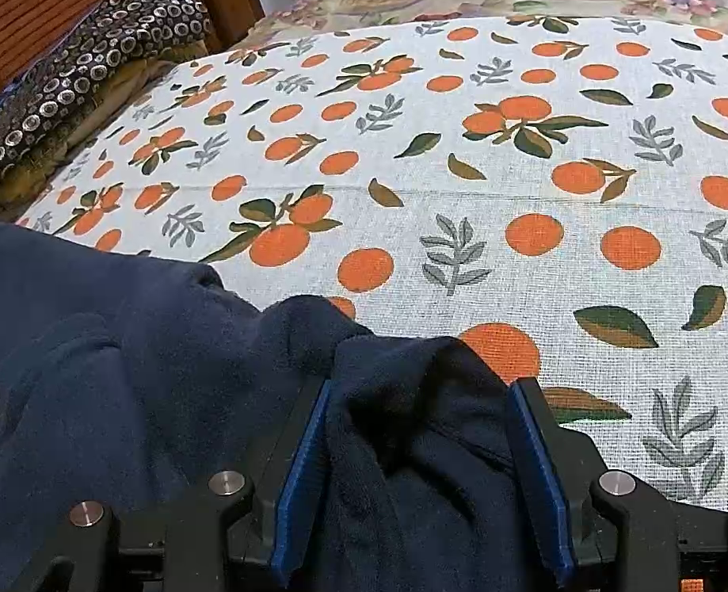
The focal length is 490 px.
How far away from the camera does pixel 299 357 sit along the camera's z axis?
4.98 inches

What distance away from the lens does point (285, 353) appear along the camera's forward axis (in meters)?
0.129

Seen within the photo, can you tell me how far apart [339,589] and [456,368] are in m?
0.058

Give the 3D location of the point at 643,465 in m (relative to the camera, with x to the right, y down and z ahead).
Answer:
(0.073, 0.046, 0.111)

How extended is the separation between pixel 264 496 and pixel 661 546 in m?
0.063

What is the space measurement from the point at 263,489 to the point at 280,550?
13 millimetres

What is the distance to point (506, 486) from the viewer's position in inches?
4.04

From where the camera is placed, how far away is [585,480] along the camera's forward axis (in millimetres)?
74

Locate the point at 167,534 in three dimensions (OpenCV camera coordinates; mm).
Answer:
(-31, 37, 66)

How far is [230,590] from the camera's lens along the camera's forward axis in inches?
2.30

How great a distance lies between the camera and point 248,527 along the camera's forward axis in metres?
0.072

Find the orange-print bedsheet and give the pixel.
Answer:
(543, 169)

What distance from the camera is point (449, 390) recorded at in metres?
0.114

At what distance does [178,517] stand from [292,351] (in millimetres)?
62

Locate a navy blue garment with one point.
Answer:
(108,361)

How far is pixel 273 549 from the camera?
0.068 m
